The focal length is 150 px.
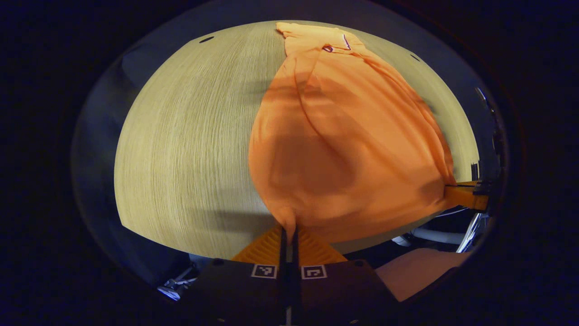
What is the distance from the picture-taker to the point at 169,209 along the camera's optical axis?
0.137 meters

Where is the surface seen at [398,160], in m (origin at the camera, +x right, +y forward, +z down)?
(0.148, 0.156, -0.008)

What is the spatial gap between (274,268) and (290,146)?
0.131 m

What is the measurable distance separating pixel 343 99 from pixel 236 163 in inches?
6.61

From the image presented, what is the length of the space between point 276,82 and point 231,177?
0.519 ft

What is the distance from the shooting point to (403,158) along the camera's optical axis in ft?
0.515

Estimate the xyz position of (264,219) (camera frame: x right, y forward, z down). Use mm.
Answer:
(-27, 145, 65)

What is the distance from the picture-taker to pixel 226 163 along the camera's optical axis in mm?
152

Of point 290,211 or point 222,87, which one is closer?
point 290,211

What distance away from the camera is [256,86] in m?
0.172

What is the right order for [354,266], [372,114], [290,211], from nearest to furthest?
1. [354,266]
2. [290,211]
3. [372,114]

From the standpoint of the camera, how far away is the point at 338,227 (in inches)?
5.61

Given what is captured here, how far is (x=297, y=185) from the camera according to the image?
14.9cm

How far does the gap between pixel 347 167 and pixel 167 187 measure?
0.761ft

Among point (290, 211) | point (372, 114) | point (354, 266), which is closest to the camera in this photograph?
point (354, 266)

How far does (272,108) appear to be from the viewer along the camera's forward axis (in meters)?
0.164

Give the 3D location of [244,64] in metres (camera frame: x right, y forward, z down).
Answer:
(-0.077, 0.182, -0.198)

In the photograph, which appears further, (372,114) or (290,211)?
(372,114)

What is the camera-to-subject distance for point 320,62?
182 mm

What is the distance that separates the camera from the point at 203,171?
0.489 feet

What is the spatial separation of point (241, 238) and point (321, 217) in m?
0.094

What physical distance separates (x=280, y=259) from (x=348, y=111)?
0.197 meters
